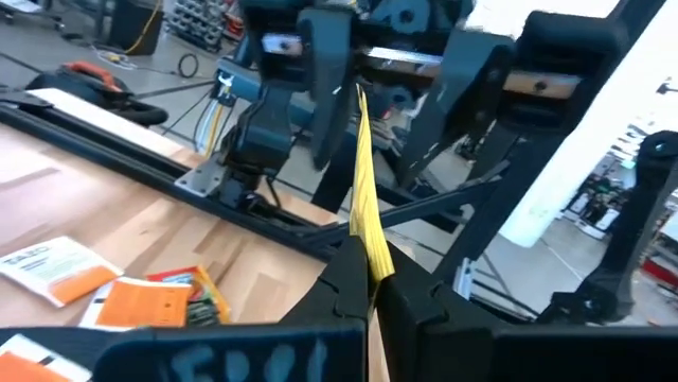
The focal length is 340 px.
Estimate the camera's range to the white-and-orange sachet at (53, 270). (in metres) -> From the lens, the white-and-orange sachet at (53, 270) is about 0.32 metres away.
Say how far the white-and-orange sachet at (53, 270) is from point (23, 194). (in metres) -> The white-and-orange sachet at (53, 270) and point (23, 194) sit about 0.13 metres from each other.
how far apart point (195, 45) and point (613, 122)
(in metres) -> The Euclidean distance from point (195, 45) to point (613, 122) measures 4.97 metres.
Compute the depth of point (121, 215) in camera coordinates. (in metres) -> By my estimate, point (121, 215) is 0.43 metres from the camera.
Of the two, point (195, 45) and point (23, 194), which one is farther back? -> Given point (195, 45) and point (23, 194), the farther one from the lens is point (195, 45).
Say the depth of point (273, 176). (in metres) -> Relative to the camera, point (273, 176) sits at a depth of 0.51 metres.
